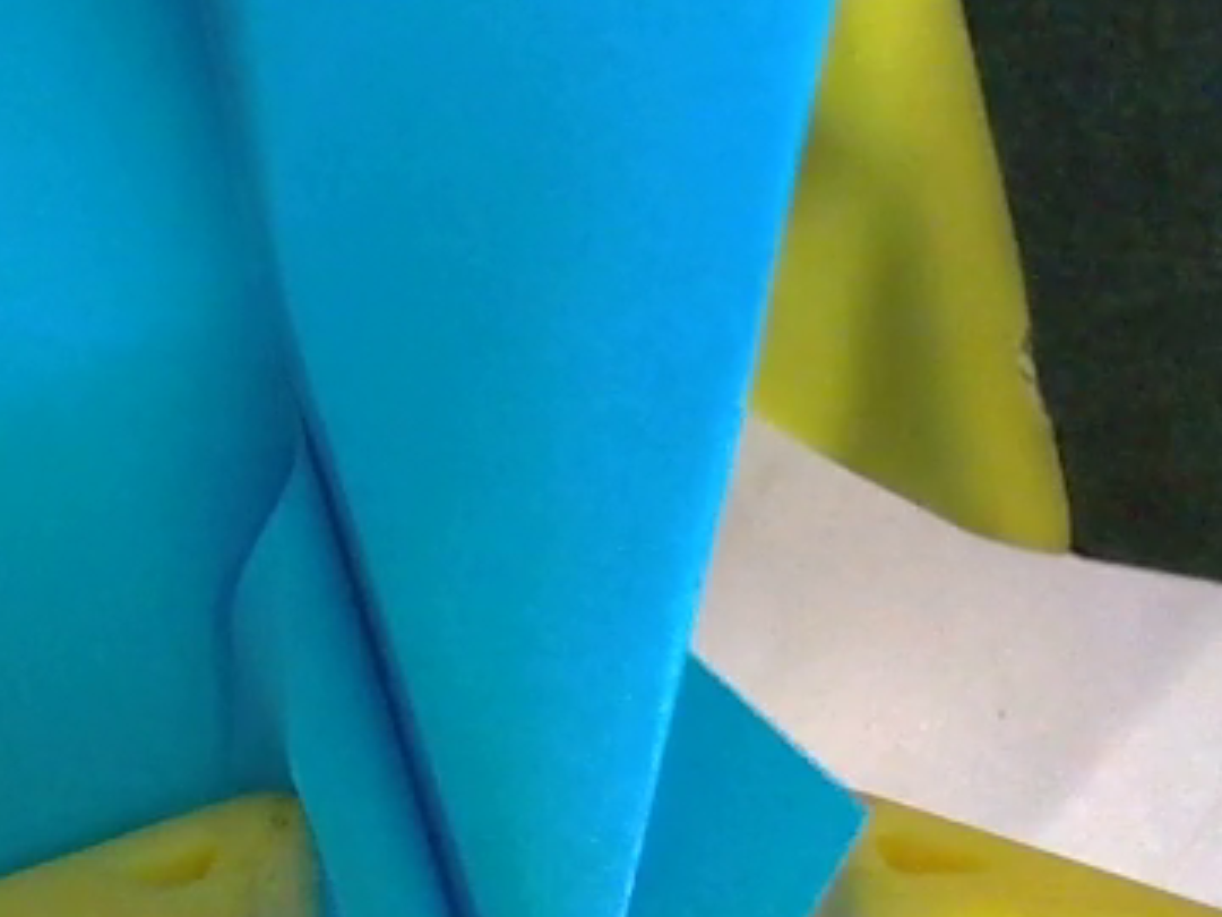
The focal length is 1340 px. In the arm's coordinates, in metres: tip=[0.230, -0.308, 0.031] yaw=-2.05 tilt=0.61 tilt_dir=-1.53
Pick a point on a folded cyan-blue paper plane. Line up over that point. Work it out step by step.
Folded cyan-blue paper plane: pixel (490, 232)
Going straight down, the gripper lands at: (547, 858)
Error right in the image ≈ -0.010 m
Error up in the image ≈ 0.045 m
Image right, in the arm's axes = (cos(yaw), sin(yaw)) = (cos(-2.05), sin(-2.05)) = (-0.461, -0.887)
Image up, in the arm's axes = (-sin(yaw), cos(yaw)) = (0.887, -0.461)
Move = error right * image right + error up * image up = -0.010 * (-0.461, -0.887) + 0.045 * (0.887, -0.461) = (0.045, -0.012) m
Goal = tip + move = (0.230, -0.308) + (0.045, -0.012) = (0.275, -0.320) m
Distance to move = sqrt(0.045^2 + (-0.012)^2) = 0.047 m
Lined up before moving (within 0.02 m)? 0.047 >= 0.02, so no
